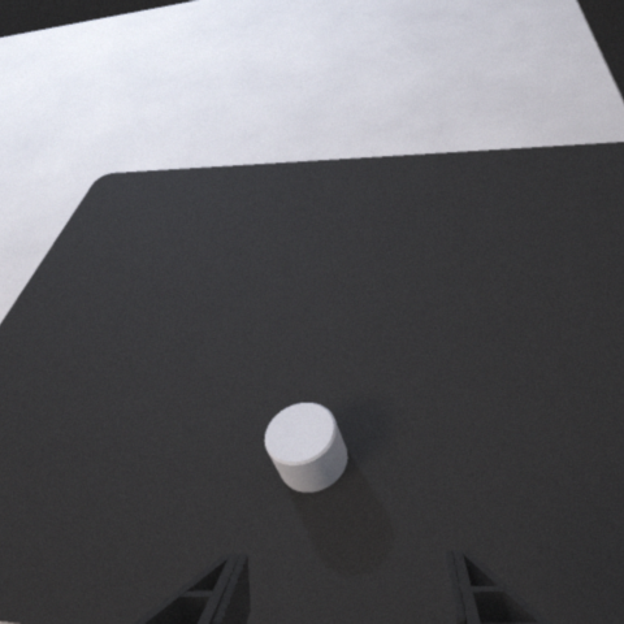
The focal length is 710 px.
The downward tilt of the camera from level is 45°.
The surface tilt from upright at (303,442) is 90°.
